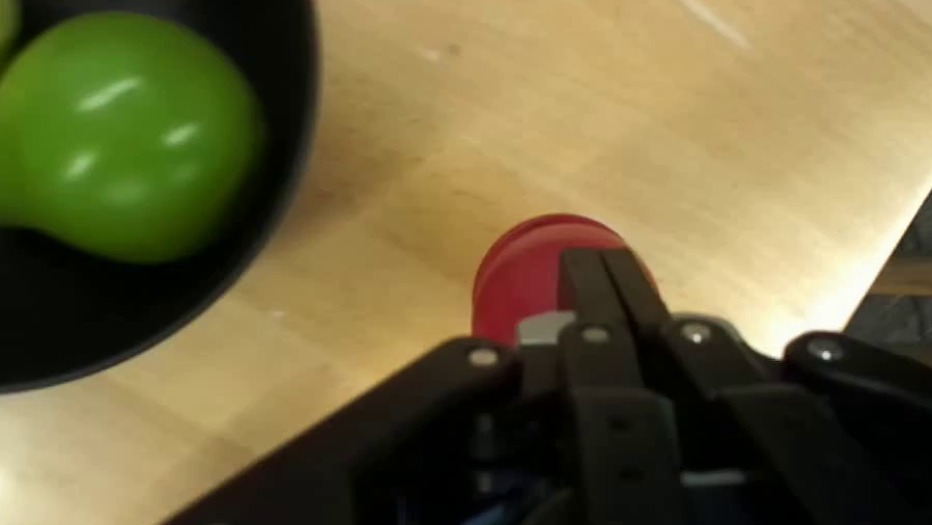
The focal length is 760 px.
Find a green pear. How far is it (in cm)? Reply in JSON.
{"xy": [100, 154], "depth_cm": 18.8}
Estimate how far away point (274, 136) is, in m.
0.219
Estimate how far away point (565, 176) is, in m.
0.274
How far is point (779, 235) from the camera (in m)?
0.281
